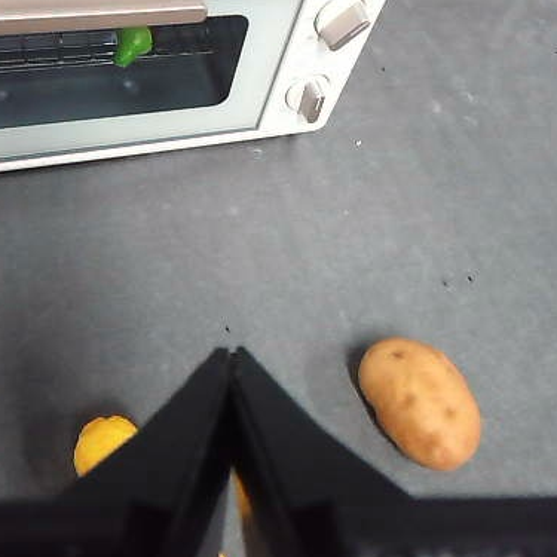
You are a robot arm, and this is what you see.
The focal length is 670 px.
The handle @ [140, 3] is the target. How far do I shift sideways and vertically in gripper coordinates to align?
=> Left 5.1 centimetres and up 6.0 centimetres
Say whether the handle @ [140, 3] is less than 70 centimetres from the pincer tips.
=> Yes
